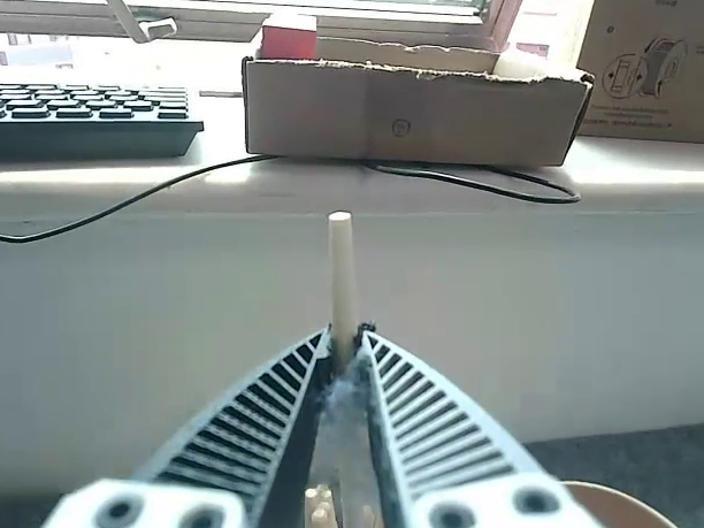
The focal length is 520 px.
<question>What distance is the white ledge near <354, 196> from the camera at? [cm]</question>
<answer>Around 29 centimeters.</answer>
<question>From this vantage point, how far off is the keyboard near <89, 101>? [cm]</question>
<answer>Roughly 28 centimeters.</answer>
<question>Give an estimate of the distance between the keyboard near <89, 101> and the cardboard box near <412, 108>. [cm]</question>
<answer>Best guess: 17 centimeters.</answer>
<question>Ranking the cardboard box near <412, 108> and the spot at <681, 31> by distance from the camera, which comes out farther?</question>
<answer>I'd go with the spot at <681, 31>.</answer>
